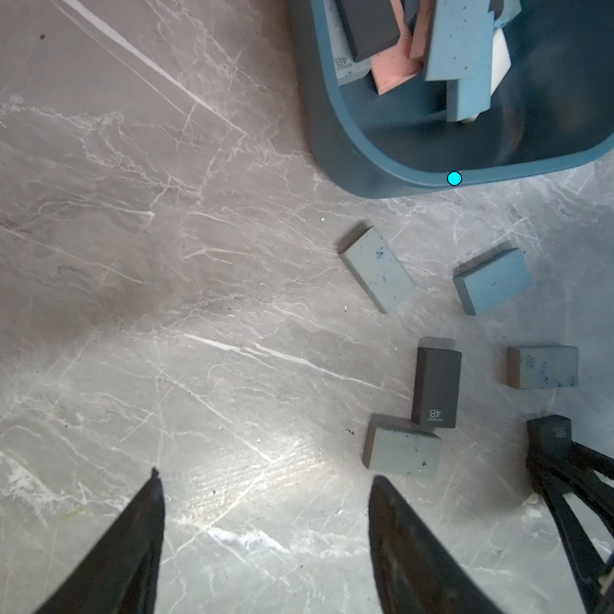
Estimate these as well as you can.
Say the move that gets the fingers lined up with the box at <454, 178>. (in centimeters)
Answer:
right 7.9 cm, up 6.6 cm
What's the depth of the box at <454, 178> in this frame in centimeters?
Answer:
~14.8 cm
